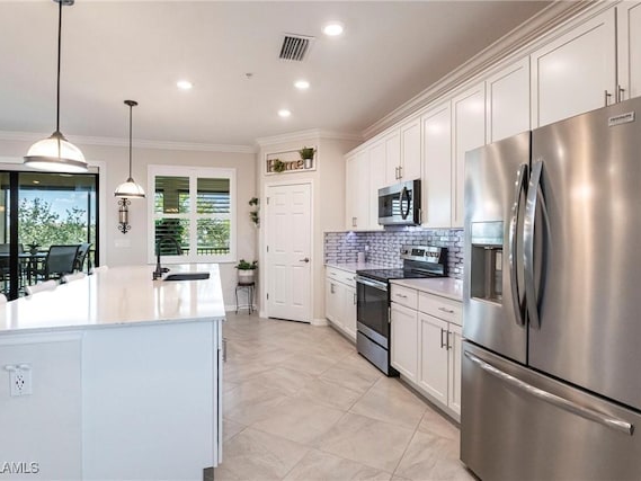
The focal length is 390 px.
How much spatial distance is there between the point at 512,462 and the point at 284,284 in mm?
4192

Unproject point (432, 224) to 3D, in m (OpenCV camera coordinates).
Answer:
(0.94, -0.13, 3.24)

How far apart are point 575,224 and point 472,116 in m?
1.49

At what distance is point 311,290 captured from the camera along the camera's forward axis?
17.8 ft

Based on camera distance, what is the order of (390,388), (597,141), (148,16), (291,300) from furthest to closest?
(291,300) → (390,388) → (148,16) → (597,141)

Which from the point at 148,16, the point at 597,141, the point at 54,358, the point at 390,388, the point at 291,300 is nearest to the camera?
the point at 597,141

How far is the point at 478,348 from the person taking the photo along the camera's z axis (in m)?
2.01

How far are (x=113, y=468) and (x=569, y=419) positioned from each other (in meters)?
1.97

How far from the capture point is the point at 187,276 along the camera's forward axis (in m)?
3.52

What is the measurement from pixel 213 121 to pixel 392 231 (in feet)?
8.63

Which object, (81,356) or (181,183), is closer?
(81,356)

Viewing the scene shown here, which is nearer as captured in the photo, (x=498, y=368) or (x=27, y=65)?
(x=498, y=368)

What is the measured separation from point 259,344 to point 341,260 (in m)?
1.69

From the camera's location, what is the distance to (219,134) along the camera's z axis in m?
5.53

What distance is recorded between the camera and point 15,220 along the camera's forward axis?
560 cm

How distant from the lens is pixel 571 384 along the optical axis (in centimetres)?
151

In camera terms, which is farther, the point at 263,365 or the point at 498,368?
the point at 263,365

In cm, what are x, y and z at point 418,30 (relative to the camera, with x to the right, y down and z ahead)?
(69, -148, 272)

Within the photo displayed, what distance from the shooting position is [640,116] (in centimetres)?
129

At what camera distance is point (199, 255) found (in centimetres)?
616

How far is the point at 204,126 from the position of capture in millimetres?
5127

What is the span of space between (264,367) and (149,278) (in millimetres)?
1352

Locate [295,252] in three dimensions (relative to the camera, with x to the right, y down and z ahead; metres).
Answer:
(-0.36, 0.18, 5.56)
